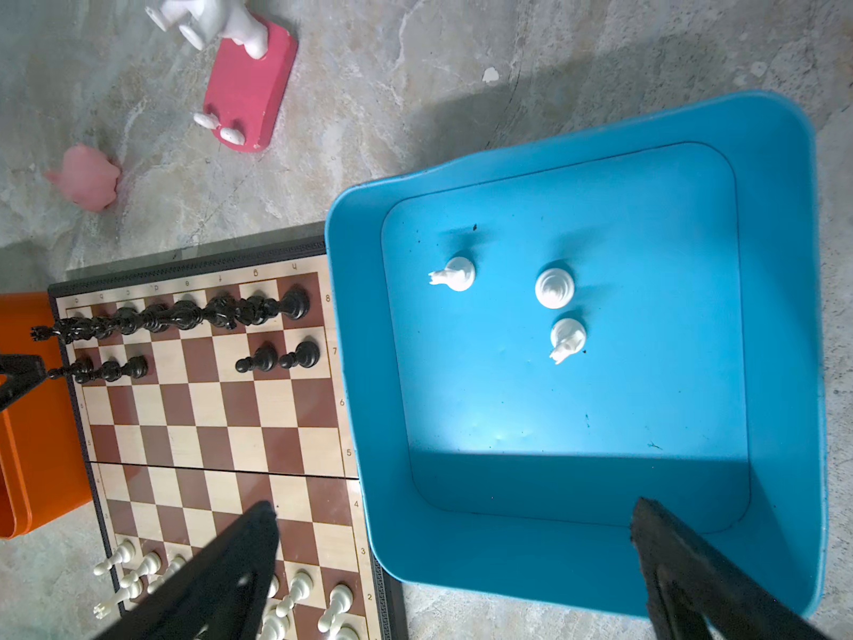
Q: If the gripper moves right in the camera's view, relative to the black pawn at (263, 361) is it heading toward it or away from it?
A: away from it
Q: Is nudging the pink pig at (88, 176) to the right in the camera frame the way to close the gap between it and the gripper?
A: yes
Q: After turning this image a quarter turn counterclockwise, is the pink pig below or above the black pawn?
A: below
Q: If this picture were rotated 90 degrees counterclockwise, which of the black pawn or the pink pig would be further left?
A: the pink pig
Q: Laying a cloth over one half of the frame, right or left, which half leaves the part of the board at (202, 438) uncovered?
A: right
Q: Treating the image as a 2D array with row 0 at the bottom, is the pink pig in a higher-numbered row than the black pawn?
A: yes
